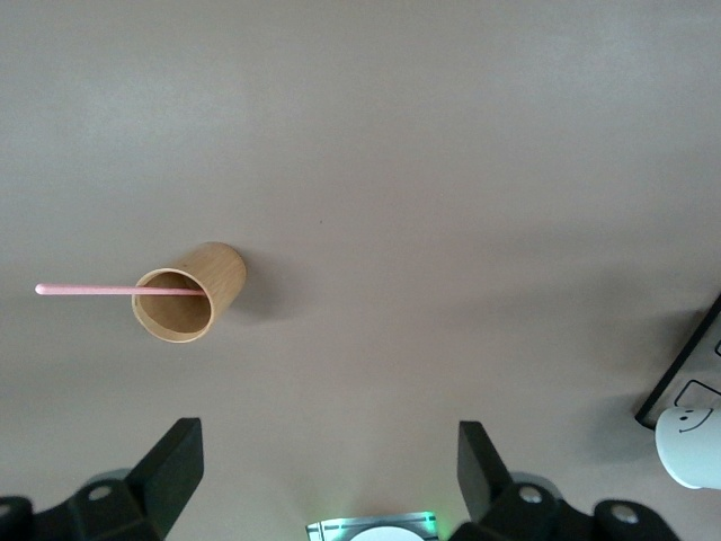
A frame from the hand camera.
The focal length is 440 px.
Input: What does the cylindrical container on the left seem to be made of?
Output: It seems to be made of wood or bamboo.
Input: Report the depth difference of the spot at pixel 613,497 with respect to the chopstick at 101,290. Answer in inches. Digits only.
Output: 10.5
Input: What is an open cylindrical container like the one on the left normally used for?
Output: Holding utensils or pens
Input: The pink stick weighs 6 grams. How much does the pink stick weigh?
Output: 6 grams
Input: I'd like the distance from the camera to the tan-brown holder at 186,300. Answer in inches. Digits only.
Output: 20.2
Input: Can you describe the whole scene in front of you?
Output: I see a plain pale grey surface with a tan cylindrical container on the left, with a thin pink stick poking out of it. On the right, partly cut off, is a white item with a smiley face beside a black-edged object. My two dark gripper fingers show along the bottom, with a shiny object with green light between them.
